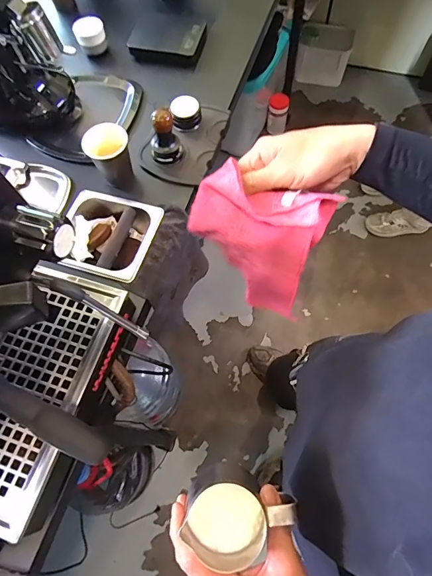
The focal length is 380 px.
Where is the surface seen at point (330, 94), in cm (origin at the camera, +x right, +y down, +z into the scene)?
(62.4, -105.8, 205.4)

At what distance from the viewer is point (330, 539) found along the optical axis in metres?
0.372

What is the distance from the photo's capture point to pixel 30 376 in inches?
19.79

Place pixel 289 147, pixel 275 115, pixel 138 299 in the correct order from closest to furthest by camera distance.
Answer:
1. pixel 289 147
2. pixel 138 299
3. pixel 275 115

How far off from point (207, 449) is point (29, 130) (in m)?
1.167

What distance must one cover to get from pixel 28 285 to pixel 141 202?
0.473 m

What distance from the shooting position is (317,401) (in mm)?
467

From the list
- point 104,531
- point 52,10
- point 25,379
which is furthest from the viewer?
point 104,531

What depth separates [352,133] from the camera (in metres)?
0.358

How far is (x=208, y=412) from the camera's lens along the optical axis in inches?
54.26

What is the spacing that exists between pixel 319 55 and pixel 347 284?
119.8 cm

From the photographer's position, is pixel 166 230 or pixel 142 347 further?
pixel 142 347

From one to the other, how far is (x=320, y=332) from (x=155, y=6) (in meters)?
1.231

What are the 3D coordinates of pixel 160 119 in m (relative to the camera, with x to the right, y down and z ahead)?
(-0.098, -0.300, 0.669)

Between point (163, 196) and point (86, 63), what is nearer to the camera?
point (163, 196)

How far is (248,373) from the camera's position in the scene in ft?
4.883

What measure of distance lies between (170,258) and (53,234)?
365 mm

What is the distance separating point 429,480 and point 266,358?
48.13 inches

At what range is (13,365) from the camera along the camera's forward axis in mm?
510

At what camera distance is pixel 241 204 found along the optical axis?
387 millimetres

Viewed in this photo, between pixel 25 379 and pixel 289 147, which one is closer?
pixel 289 147

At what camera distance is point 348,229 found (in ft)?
5.632

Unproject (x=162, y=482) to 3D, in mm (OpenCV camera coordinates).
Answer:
(-198, 714, 1380)
